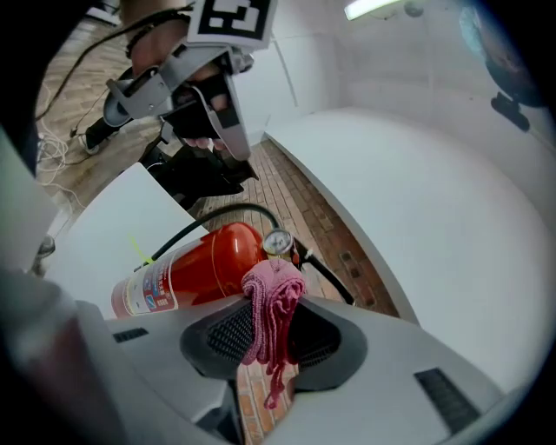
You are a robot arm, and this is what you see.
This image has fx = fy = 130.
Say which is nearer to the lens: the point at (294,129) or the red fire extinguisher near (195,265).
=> The red fire extinguisher near (195,265).
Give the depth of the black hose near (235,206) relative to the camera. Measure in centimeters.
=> 24.9 centimeters.
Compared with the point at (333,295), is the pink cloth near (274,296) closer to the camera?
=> Yes.
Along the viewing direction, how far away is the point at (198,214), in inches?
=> 45.4 inches.
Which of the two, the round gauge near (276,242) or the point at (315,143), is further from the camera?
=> The point at (315,143).
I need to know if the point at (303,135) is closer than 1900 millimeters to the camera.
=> Yes.
